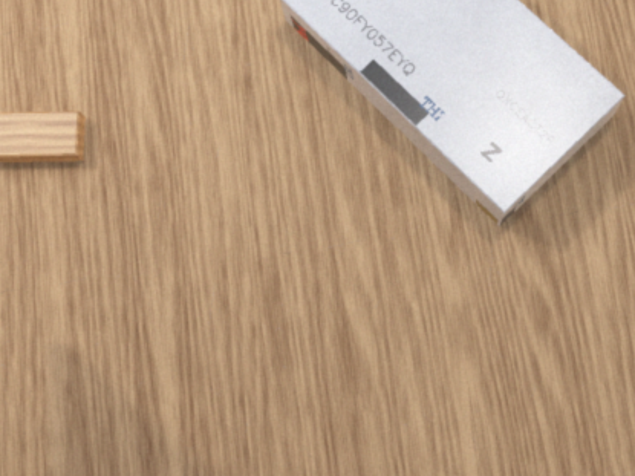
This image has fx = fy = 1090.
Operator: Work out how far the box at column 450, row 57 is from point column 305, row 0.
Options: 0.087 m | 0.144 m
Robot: 0.087 m
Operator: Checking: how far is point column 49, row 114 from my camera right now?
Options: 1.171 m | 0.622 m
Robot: 0.622 m
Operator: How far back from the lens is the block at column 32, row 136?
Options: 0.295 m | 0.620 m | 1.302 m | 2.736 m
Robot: 0.620 m
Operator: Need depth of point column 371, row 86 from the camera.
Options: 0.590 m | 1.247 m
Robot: 0.590 m
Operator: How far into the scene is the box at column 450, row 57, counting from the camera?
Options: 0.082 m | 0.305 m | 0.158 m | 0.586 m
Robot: 0.586 m
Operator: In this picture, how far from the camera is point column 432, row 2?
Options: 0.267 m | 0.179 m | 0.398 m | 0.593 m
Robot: 0.593 m
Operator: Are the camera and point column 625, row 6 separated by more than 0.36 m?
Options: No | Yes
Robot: Yes
